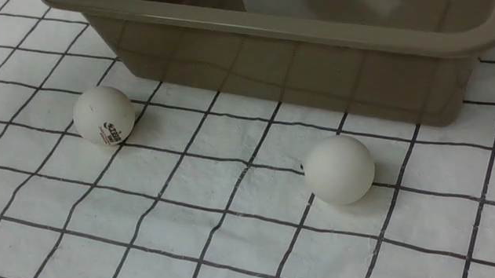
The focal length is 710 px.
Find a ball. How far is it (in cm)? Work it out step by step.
Location: (340, 161)
Edges: (315, 145), (364, 194)
Size in the image = sqrt((364 - 315)^2 + (194 - 145)^2) = 69 px
True size ≈ 3.9 cm
Depth = focal length * true size / size in the image = 710 * 3.9 / 69 = 40.1 cm
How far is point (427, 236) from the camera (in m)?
0.39
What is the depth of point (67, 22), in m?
0.60
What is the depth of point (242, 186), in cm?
44.1
